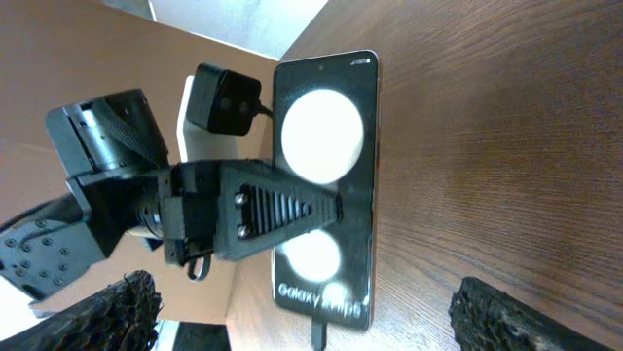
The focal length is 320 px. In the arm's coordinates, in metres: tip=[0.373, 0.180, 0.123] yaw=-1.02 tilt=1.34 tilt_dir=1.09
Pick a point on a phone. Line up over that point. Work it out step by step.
Phone: at (325, 89)
Going straight down, the gripper lands at: (584, 318)
Error right in the image ≈ -0.026 m
Error up in the image ≈ 0.122 m
Image right, in the arm's axes = (cos(yaw), sin(yaw)) = (cos(-1.02), sin(-1.02)) = (0.523, -0.852)
Image up, in the arm's axes = (-sin(yaw), cos(yaw)) = (0.852, 0.523)
Move = error right × image right + error up × image up = -0.026 × (0.523, -0.852) + 0.122 × (0.852, 0.523) = (0.090, 0.086) m
Target = tip + move = (0.373, 0.180) + (0.090, 0.086) = (0.463, 0.266) m
Length of the move = √(0.090² + 0.086²) = 0.124 m
Lined up to begin with (within 0.02 m)? 0.124 ≥ 0.02, so no
